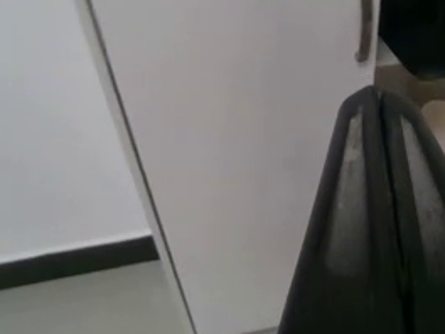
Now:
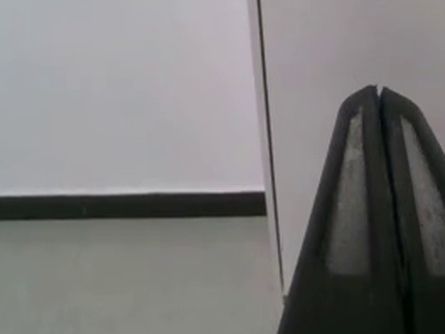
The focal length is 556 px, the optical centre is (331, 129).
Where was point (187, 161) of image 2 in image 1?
[75, 214]
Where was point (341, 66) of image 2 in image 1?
[210, 104]
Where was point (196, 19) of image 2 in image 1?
[56, 64]
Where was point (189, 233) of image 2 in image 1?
[90, 290]
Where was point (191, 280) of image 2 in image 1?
out of view
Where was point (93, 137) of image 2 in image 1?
out of view
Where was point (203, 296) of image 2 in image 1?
out of view
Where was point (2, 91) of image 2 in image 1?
out of view
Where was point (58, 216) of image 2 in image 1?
out of view
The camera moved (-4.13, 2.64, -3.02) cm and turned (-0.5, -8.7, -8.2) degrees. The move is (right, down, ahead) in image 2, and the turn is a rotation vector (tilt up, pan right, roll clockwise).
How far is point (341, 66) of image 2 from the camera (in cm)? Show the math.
In image 1: (210, 104)
Lens distortion: small
Without the rotation = (210, 104) rotated by (0.5, 8.7, 8.2) degrees = (301, 89)
Disparity in x = 301 - 341 = -40 px
Pixels from centre = 301 - 331 = -30 px
Depth = (focal length * move right - pixels from centre * move ahead) / disparity = (556 * (-4.13) - (-30) * (-3.02)) / (-40) = (-2296.28 - 90.6) / (-40) = -2386.88 / (-40) = 59.7 cm
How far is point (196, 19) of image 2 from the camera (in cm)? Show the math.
In image 1: (56, 64)
Lens distortion: small
Without the rotation = (56, 64) rotated by (0.5, 8.7, 8.2) degrees = (165, 32)
Disparity in x = 165 - 196 = -31 px
Pixels from centre = 165 - 331 = -166 px
Depth = (focal length * move right - pixels from centre * move ahead) / disparity = (556 * (-4.13) - (-166) * (-3.02)) / (-31) = (-2296.28 - 501.32) / (-31) = -2797.6 / (-31) = 90.2 cm
